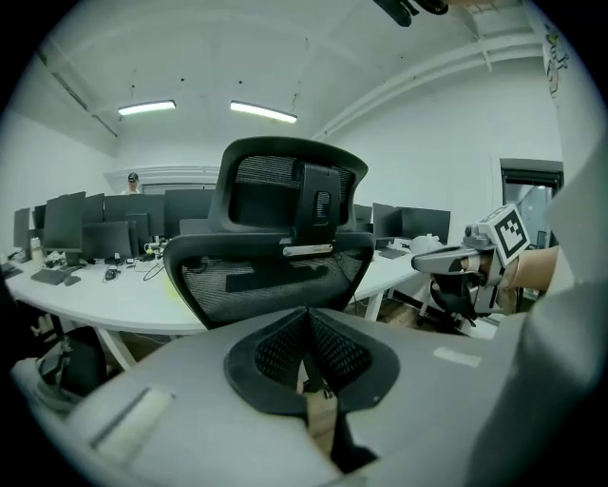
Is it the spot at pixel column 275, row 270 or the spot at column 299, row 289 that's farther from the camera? The spot at column 299, row 289 is deeper.
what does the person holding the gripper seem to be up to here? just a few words handling a gripper in an office
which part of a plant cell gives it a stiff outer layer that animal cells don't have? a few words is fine the cell wall
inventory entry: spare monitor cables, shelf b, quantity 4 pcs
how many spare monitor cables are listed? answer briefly 4 pcs
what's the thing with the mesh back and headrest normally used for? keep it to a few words sitting at a desk
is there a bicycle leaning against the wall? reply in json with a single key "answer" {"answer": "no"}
